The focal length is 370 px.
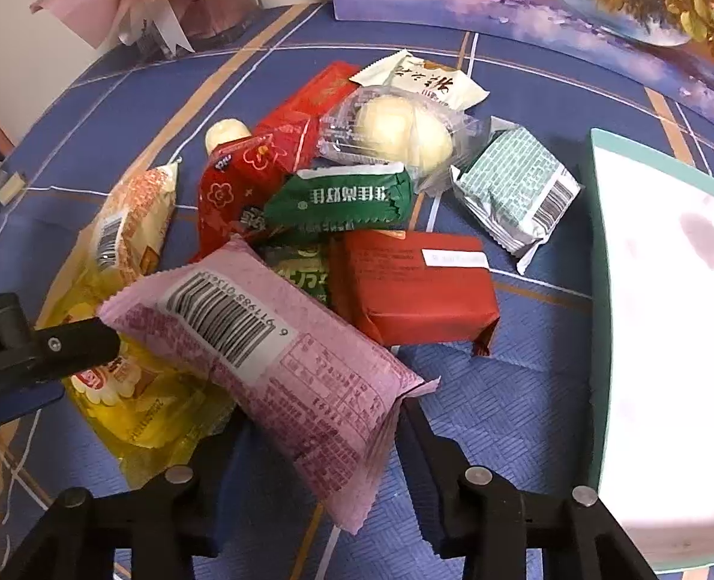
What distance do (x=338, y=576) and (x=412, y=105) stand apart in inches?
9.02

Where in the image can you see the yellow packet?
[137, 407]

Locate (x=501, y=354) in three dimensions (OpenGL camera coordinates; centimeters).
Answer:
(6.6, -2.8, -15.5)

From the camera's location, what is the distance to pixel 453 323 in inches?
5.21

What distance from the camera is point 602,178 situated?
0.193 m

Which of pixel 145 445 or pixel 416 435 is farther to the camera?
pixel 145 445

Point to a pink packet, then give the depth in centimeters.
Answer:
(281, 353), 9.8 centimeters

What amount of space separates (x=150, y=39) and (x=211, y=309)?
0.436m

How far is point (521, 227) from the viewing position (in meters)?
0.159

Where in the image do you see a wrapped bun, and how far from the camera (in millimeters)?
(401,131), 179 millimeters

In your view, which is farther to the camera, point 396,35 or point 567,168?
point 396,35

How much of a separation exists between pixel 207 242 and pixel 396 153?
106 mm

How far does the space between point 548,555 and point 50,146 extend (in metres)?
0.559

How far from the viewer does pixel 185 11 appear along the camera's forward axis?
0.282 metres

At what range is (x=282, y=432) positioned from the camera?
0.314ft

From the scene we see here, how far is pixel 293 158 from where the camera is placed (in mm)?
153

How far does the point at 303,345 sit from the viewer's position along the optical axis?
10.1 centimetres

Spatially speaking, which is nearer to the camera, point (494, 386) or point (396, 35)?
point (494, 386)

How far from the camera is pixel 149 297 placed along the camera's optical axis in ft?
0.328

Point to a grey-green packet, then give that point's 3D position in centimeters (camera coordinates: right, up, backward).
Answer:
(515, 191), at (7.7, 4.7, -16.2)

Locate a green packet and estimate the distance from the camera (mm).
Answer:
(341, 197), 129 mm

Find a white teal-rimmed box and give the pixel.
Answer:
(689,335)

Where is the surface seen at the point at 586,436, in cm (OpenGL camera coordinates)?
(10.4, -6.3, -13.2)
